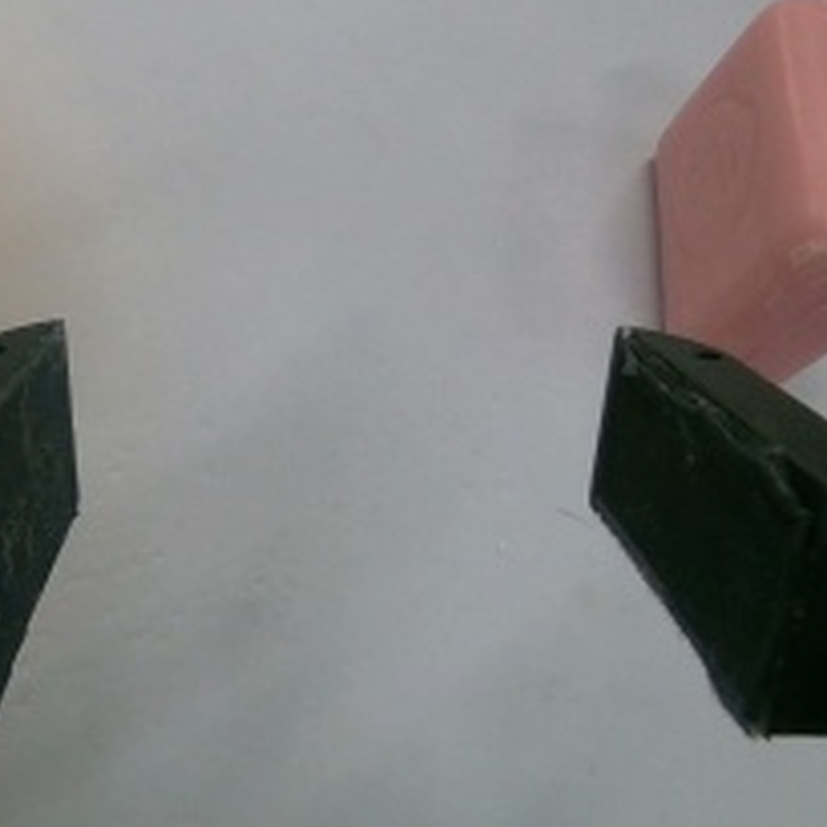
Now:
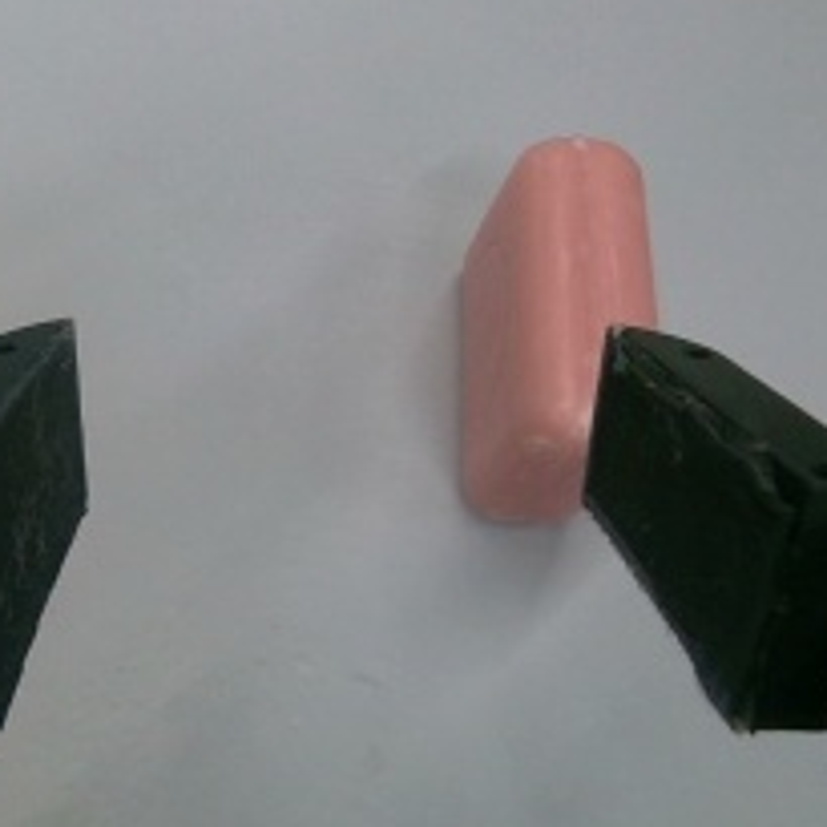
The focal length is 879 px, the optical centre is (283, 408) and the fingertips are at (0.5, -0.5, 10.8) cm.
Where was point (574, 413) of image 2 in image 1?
out of view
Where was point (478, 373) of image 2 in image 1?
[691, 229]
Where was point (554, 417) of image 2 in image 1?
out of view
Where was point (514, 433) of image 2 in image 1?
[775, 248]
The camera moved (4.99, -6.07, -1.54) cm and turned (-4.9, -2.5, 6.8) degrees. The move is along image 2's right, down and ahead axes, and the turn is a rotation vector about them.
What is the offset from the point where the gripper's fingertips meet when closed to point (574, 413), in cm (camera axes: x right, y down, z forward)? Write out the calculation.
Same point in image 1: out of view, so can't triangulate
Depth ≈ 16.6 cm
Right of the camera = (x - centre x) · depth / focal length = (574 - 283) · 16.6 / 879 = 5.5 cm
Down from the camera = (y - centre y) · depth / focal length = (413 - 408) · 16.6 / 879 = 0.1 cm
From the fingertips = (right, down, depth) - fingertips = (5.5, 0.1, 16.6) - (0.5, -0.5, 10.8) = (5.0, 0.6, 5.8) cm
Is that point where the fingertips would close? no
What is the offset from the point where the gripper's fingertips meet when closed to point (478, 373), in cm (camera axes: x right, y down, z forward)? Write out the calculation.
Same point in image 1: (691, 229)
Lens distortion: small
Without the rotation = (691, 229) rotated by (4.9, 2.5, -6.8) degrees = (719, 92)
Parallax in y = 92 - 373 = -281 px
Pixels from centre = 92 - 408 = -316 px
Depth = (focal length · move down - pixels from centre · move ahead) / parallax = (879 · (-6.07) - (-316) · (-1.54)) / (-281) = (-5335.53 - 486.64) / (-281) = -5822.17 / (-281) = 20.7 cm
Right of the camera = (x - centre x) · depth / focal length = (478 - 283) · 20.7 / 879 = 4.6 cm
Down from the camera = (y - centre y) · depth / focal length = (373 - 408) · 20.7 / 879 = -0.8 cm
From the fingertips = (right, down, depth) - fingertips = (4.6, -0.8, 20.7) - (0.5, -0.5, 10.8) = (4.1, -0.3, 9.9) cm
Is that point where the fingertips would close? no
